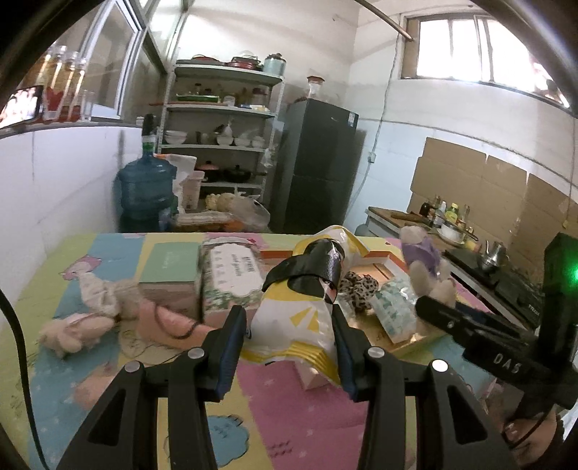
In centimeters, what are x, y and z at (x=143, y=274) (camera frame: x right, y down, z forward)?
(-15.1, 2.4, 19.9)

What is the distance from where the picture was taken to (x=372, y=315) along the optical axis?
30.5 centimetres

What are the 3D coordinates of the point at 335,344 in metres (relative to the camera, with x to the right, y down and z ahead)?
(0.021, 0.040, 0.089)

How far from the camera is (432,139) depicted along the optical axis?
4.165 feet

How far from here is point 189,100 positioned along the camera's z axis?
1395mm

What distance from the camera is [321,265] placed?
117 mm

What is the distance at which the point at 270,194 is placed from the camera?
90.39 inches

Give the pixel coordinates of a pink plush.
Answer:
[72, 332]

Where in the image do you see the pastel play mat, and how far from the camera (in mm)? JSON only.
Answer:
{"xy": [282, 408], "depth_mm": 168}

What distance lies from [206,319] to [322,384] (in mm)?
131

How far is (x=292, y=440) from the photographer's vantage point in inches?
5.48

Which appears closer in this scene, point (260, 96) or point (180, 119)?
point (180, 119)

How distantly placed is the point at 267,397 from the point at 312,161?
1.96 metres

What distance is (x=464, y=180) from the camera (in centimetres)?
109.7

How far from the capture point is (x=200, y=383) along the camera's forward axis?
0.06 m

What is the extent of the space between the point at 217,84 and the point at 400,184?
1942 millimetres

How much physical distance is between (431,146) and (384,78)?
3.146 feet

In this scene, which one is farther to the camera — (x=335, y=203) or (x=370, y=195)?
(x=335, y=203)

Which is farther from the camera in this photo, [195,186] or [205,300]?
[195,186]
